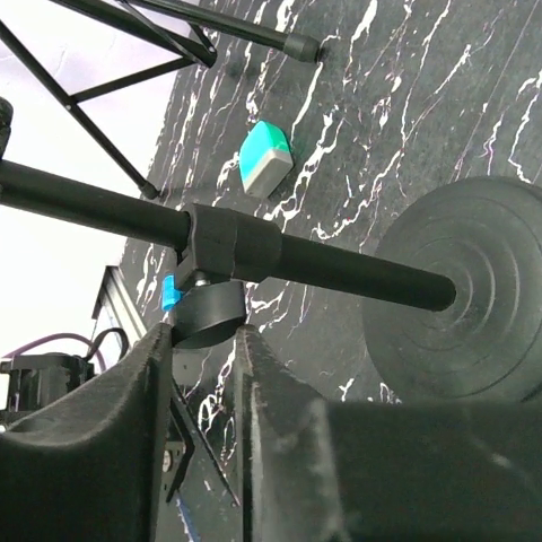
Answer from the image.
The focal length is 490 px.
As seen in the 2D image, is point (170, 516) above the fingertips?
No.
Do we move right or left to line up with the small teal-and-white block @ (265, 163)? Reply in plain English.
Right, as far as I can tell.
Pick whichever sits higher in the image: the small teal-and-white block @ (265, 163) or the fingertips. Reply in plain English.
In the image, the small teal-and-white block @ (265, 163) appears higher than the fingertips.
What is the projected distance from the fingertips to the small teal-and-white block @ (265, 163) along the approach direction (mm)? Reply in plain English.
Still 220 mm.
